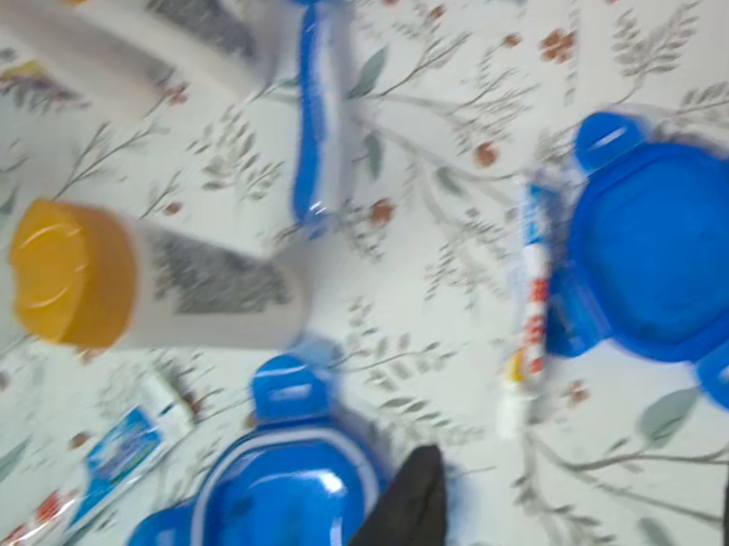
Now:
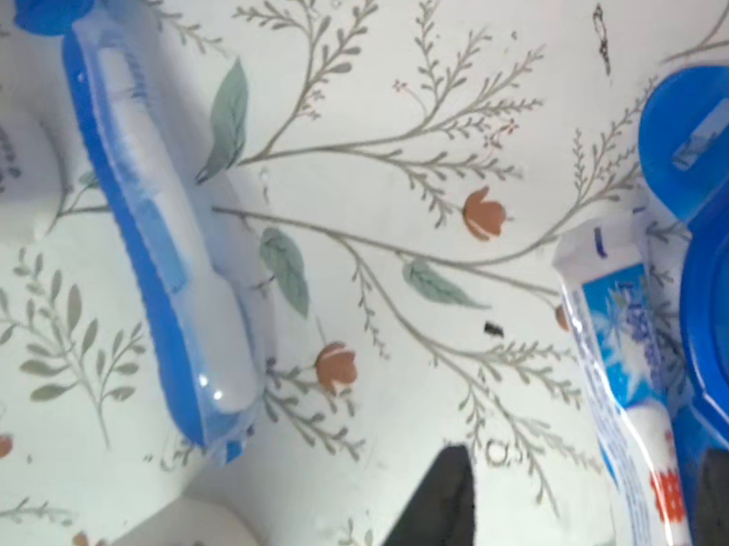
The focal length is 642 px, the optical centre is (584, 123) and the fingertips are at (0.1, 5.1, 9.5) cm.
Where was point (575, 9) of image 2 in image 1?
[561, 71]
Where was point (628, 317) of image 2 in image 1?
[544, 207]
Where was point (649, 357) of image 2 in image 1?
[547, 228]
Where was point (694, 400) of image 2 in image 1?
[563, 265]
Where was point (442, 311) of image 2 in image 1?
[448, 197]
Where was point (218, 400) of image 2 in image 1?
[317, 206]
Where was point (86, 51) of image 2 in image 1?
[317, 16]
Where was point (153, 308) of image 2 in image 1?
[305, 146]
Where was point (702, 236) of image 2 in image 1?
[587, 188]
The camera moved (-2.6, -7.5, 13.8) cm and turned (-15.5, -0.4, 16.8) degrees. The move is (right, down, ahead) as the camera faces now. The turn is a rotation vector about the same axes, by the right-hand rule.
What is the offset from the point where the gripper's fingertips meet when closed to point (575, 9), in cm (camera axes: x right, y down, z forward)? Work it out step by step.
Same point in image 1: (561, 71)
Lens distortion: small
Without the rotation = (561, 71) rotated by (15.5, 0.4, -16.8) degrees = (523, -101)
Shift in y = -101 - 9 = -110 px
Pixels from centre = -101 - 123 = -224 px
Depth = (focal length × move down - pixels from centre × move ahead) / shift = (642 × (-7.5) - (-224) × 13.8) / (-110) = (-4815 - (-3091.2)) / (-110) = -1723.8 / (-110) = 15.7 cm
Right of the camera ≈ -0.2 cm
Down from the camera ≈ -2.6 cm
From the fingertips = (right, down, depth) - fingertips = (-0.2, -2.6, 15.7) - (0.1, 5.1, 9.5) = (-0.3, -7.7, 6.2) cm
Between the fingers? no
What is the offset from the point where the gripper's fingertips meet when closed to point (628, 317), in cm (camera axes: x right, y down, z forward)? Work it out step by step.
Same point in image 1: (544, 207)
Lens distortion: small
Without the rotation = (544, 207) rotated by (15.5, 0.4, -16.8) degrees = (549, 42)
Shift in y = 42 - 317 = -275 px
Pixels from centre = 42 - 123 = -81 px
Depth = (focal length × move down - pixels from centre × move ahead) / shift = (642 × (-7.5) - (-81) × 13.8) / (-275) = (-4815 - (-1117.8)) / (-275) = -3697.2 / (-275) = 13.4 cm
Right of the camera ≈ 0.9 cm
Down from the camera ≈ 3.8 cm
From the fingertips = (right, down, depth) - fingertips = (0.9, 3.8, 13.4) - (0.1, 5.1, 9.5) = (0.8, -1.3, 3.9) cm
Between the fingers? no
